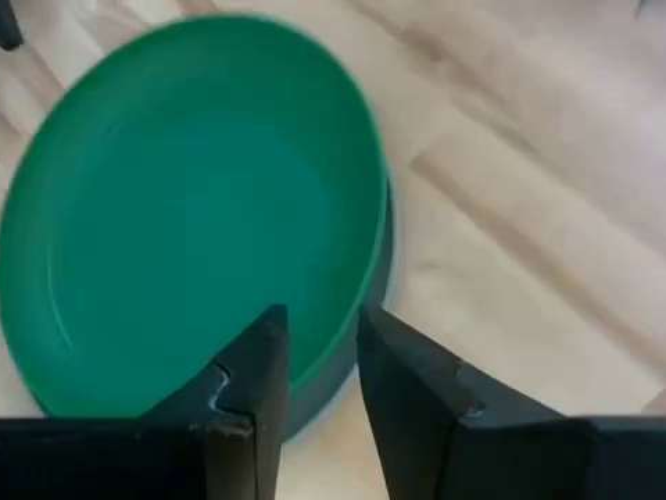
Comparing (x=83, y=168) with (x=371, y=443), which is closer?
(x=371, y=443)

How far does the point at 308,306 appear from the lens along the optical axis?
0.780 feet

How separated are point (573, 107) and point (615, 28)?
47mm

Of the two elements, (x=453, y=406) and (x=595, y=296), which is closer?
(x=453, y=406)

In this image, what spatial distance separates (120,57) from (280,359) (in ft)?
0.941

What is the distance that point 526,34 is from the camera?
0.830 ft

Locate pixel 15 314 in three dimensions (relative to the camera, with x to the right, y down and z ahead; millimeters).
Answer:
(-201, 41, 269)

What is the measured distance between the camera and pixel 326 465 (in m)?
0.229

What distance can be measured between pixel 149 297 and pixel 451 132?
0.202 metres

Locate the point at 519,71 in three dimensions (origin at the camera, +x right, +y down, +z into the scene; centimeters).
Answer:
(9.9, -9.5, 24.9)

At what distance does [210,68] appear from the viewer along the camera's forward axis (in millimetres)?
285

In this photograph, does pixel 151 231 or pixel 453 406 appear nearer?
pixel 453 406

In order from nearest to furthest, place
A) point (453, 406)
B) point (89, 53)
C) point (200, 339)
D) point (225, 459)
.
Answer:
point (225, 459)
point (453, 406)
point (200, 339)
point (89, 53)

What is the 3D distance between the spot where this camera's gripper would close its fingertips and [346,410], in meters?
0.139

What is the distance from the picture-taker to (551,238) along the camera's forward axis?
8.88 inches

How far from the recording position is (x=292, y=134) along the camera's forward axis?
10.55 inches

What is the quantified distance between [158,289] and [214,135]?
0.104m

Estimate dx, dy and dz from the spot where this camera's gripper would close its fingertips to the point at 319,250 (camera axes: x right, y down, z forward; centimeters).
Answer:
(-0.9, -1.8, 13.5)

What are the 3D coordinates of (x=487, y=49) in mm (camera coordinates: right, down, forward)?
(85, -111, 257)

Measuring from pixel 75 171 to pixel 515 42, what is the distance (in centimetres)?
28.9

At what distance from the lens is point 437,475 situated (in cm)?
6.7

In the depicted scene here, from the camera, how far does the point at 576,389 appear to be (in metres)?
0.208

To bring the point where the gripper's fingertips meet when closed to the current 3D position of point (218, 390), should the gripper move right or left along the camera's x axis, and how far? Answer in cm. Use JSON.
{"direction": "left", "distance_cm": 1.8}

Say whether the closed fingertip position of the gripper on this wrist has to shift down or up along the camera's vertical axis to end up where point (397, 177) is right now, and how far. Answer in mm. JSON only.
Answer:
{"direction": "up", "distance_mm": 58}

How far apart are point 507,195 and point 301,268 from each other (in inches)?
4.41

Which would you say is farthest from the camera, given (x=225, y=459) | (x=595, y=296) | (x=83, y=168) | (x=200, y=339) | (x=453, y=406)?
(x=83, y=168)

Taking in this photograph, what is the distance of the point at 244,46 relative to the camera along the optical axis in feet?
0.895
